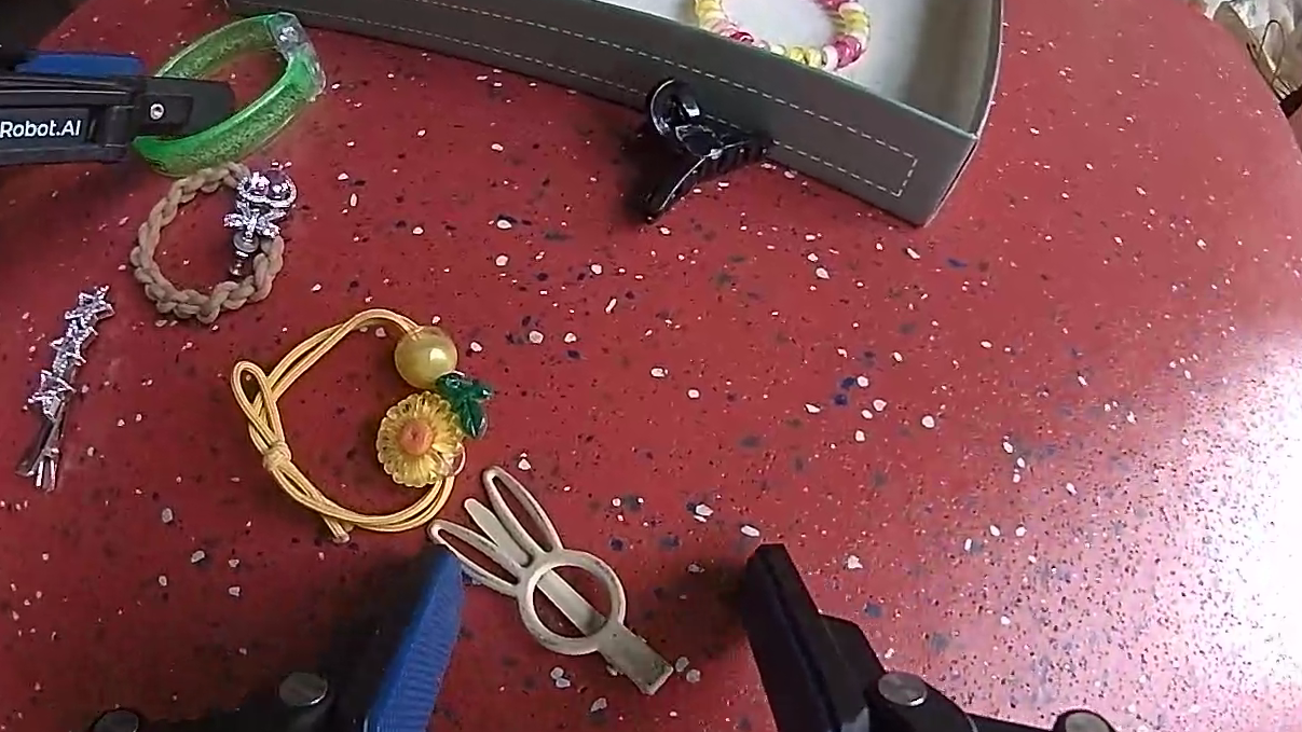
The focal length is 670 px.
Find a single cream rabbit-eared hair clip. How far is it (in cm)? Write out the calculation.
Position in the image: (558, 587)
Opposite edges: (525, 628), (594, 555)
Size in the image = sqrt((594 - 525)^2 + (628 - 555)^2) = 100 px
Physical size: about 1.9 cm
Depth = focal length * physical size / size in the image = 670 * 1.9 / 100 = 12.7 cm
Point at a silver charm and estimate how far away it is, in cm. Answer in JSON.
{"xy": [260, 205], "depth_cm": 15.8}
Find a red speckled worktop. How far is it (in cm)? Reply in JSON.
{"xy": [994, 330], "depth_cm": 15.1}
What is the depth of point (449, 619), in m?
0.108
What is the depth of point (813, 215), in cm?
16.6
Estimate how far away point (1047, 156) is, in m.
0.183
